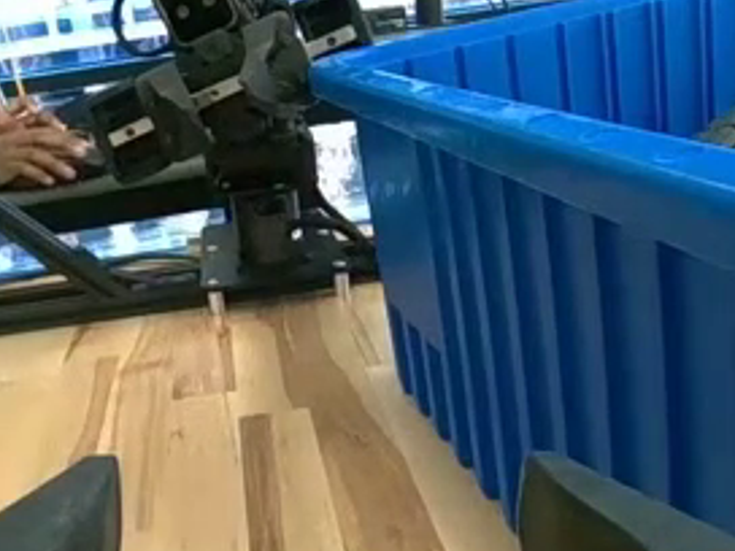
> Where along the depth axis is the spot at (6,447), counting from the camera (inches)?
21.5 inches
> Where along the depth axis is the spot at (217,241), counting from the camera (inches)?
32.4 inches
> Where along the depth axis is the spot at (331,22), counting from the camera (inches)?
23.7 inches
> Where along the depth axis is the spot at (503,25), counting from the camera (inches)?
21.9 inches
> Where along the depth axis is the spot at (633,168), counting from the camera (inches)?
8.5 inches
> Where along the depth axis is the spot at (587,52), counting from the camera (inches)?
22.7 inches
